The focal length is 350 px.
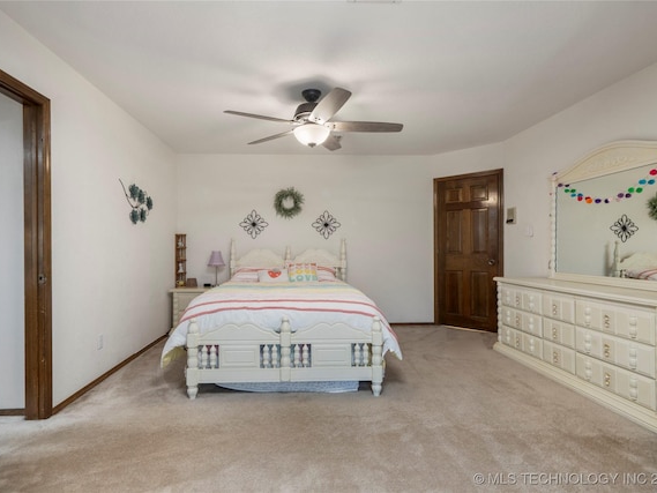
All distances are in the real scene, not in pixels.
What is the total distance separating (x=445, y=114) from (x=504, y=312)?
2.18 metres

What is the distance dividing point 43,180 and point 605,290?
4.07 meters

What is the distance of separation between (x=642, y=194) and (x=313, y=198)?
3.54 m

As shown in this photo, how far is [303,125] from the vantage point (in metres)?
2.80

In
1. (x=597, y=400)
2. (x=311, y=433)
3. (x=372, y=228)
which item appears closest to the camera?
(x=311, y=433)

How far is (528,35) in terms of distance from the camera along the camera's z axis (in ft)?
7.56

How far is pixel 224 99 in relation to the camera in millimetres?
3170

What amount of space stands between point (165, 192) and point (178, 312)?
5.17ft

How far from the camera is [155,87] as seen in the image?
292 cm

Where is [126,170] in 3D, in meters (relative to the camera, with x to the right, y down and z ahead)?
(-2.03, -0.76, 3.46)

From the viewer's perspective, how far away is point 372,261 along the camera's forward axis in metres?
5.26

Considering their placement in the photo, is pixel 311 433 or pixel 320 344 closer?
pixel 311 433

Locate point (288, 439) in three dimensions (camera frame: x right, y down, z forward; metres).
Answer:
(-0.24, 1.15, 2.10)

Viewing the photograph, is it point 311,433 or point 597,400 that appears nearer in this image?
point 311,433

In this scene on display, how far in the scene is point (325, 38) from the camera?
2.27m

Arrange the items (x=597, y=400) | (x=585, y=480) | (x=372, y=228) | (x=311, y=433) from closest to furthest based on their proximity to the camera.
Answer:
1. (x=585, y=480)
2. (x=311, y=433)
3. (x=597, y=400)
4. (x=372, y=228)

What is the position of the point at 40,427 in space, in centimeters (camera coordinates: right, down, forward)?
(-182, 115, 217)

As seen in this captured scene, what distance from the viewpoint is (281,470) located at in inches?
70.7

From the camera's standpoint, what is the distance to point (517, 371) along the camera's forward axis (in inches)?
131

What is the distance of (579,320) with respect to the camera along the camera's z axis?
2.88 metres

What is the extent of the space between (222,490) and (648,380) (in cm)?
264

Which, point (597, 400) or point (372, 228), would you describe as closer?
point (597, 400)

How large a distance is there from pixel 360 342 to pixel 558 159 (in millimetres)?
2875
